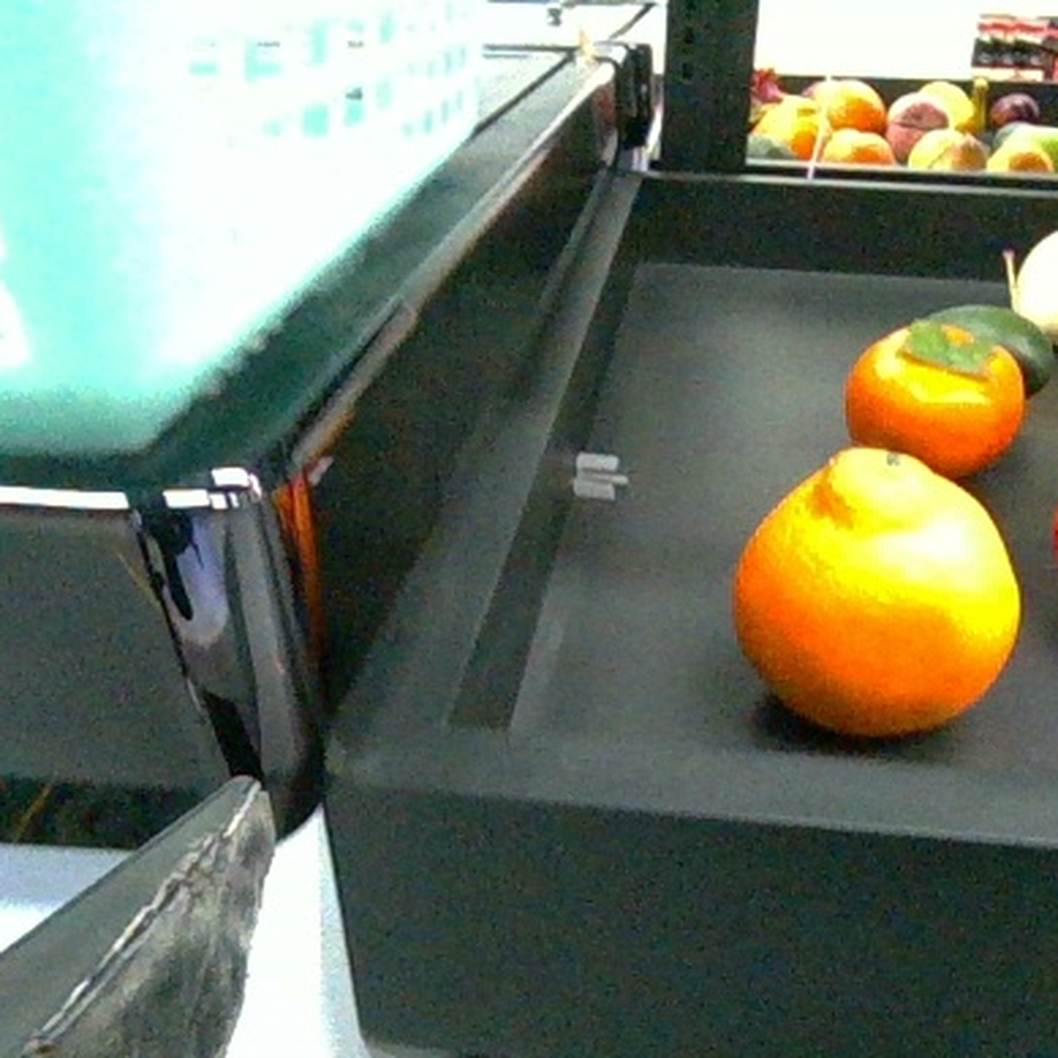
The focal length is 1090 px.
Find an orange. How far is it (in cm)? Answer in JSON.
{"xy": [874, 586], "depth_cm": 32.5}
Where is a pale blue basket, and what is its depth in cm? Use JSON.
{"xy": [47, 164], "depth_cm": 15.9}
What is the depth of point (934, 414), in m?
0.525
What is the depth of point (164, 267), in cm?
17.9
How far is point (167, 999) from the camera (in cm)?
8.1
